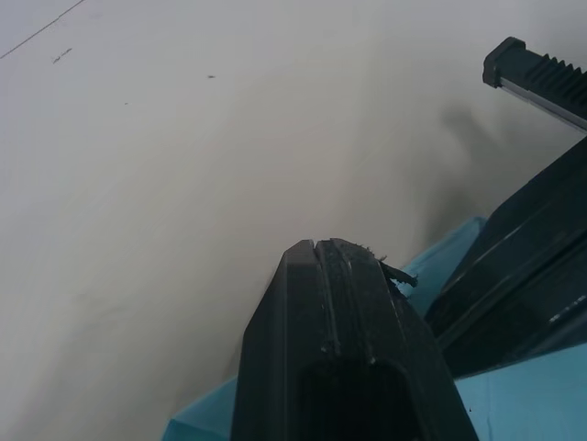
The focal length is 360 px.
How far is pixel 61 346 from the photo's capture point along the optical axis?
0.321ft

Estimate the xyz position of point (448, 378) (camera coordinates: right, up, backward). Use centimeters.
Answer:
(2.5, -2.5, -5.7)

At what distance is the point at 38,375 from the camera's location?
9.4 cm

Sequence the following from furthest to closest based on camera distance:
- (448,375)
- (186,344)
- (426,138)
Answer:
(426,138) → (186,344) → (448,375)

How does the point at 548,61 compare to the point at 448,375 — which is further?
the point at 548,61

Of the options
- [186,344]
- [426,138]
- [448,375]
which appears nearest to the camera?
[448,375]

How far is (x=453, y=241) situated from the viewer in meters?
0.11

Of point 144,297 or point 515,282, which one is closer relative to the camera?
point 515,282

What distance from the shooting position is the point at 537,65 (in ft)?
0.36

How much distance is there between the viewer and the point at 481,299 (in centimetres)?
7.1

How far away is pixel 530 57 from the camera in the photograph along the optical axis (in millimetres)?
110

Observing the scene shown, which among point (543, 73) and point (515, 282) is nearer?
point (515, 282)

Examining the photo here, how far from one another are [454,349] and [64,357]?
9.8 cm

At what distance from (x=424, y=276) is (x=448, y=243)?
15 millimetres

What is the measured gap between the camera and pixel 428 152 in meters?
0.13

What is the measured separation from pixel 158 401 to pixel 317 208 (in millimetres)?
72

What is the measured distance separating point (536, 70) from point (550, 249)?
0.226 ft

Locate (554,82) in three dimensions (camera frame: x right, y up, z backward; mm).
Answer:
(77, 41, -105)

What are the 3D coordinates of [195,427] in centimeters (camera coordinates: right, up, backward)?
(-2.3, -4.9, -8.4)

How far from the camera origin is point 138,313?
102 millimetres

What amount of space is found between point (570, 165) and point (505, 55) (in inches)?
2.17

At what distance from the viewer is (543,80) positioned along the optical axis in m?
0.11
